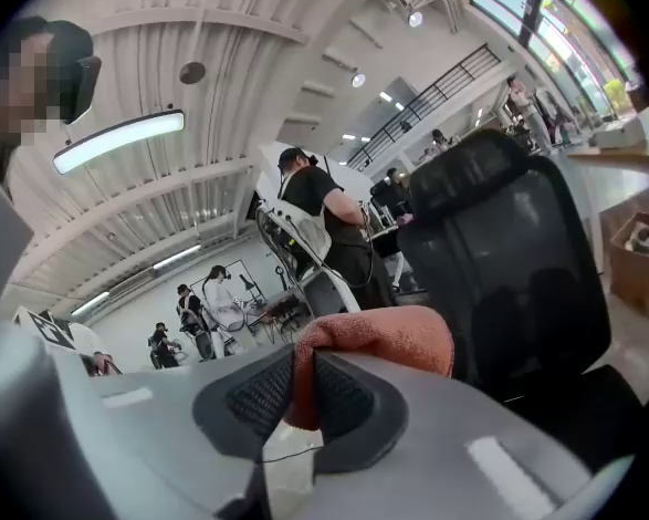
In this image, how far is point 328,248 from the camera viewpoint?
77.4 centimetres

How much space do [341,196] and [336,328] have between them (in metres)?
0.738

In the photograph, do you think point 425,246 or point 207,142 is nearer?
point 425,246

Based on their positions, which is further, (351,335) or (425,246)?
(425,246)

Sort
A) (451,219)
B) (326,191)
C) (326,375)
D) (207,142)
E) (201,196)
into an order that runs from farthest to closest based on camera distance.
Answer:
1. (201,196)
2. (207,142)
3. (326,191)
4. (451,219)
5. (326,375)

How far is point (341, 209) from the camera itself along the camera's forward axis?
2.500 feet

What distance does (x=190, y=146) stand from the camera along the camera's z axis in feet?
5.490

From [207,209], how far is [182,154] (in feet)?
5.764

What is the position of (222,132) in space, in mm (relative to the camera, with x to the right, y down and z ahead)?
(-1430, -1884, 1842)

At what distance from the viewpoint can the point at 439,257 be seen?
443 millimetres

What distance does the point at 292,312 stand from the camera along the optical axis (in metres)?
3.461

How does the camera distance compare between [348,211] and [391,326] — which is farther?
[348,211]

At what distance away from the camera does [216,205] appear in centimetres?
334.0

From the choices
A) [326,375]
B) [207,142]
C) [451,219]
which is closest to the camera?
[326,375]

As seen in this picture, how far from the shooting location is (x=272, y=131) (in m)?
2.099

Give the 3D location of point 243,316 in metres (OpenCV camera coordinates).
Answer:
(-1.098, 0.780, 2.056)

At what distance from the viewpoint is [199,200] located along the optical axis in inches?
112.00

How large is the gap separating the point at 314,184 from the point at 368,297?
61.0cm

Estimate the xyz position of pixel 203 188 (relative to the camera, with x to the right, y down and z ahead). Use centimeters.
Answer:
(-229.6, -141.2, 263.7)

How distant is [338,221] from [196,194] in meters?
3.302

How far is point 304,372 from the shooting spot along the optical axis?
0.100 m

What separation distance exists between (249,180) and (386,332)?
11.788 ft

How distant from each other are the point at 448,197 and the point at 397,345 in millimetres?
501
